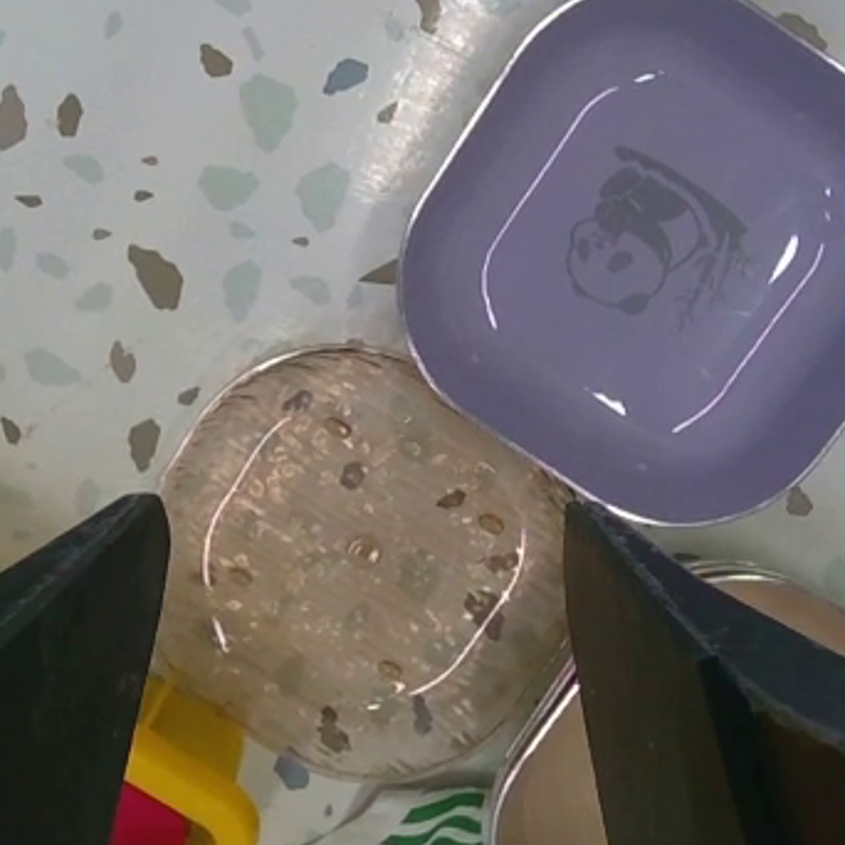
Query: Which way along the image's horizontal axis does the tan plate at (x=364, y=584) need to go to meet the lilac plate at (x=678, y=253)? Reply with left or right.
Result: right
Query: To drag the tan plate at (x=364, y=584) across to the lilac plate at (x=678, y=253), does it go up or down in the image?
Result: up
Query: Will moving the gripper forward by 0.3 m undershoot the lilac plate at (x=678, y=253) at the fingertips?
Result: no
